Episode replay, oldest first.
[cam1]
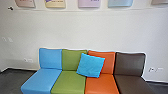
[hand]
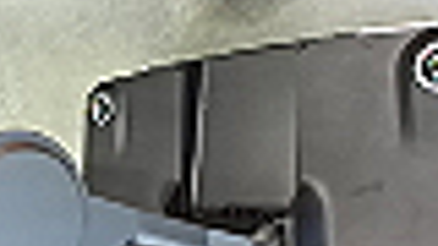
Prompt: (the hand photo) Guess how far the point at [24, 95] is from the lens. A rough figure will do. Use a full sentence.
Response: The point at [24, 95] sits 142 centimetres from the camera.

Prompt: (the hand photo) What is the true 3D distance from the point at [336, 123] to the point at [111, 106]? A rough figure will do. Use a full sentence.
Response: The distance of the point at [336, 123] from the point at [111, 106] is about 39 centimetres.

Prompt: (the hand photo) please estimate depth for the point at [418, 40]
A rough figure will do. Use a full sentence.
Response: The distance from the camera to the point at [418, 40] is 58 centimetres.

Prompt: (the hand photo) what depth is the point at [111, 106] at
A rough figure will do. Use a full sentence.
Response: The camera sees the point at [111, 106] at a depth of 84 centimetres.

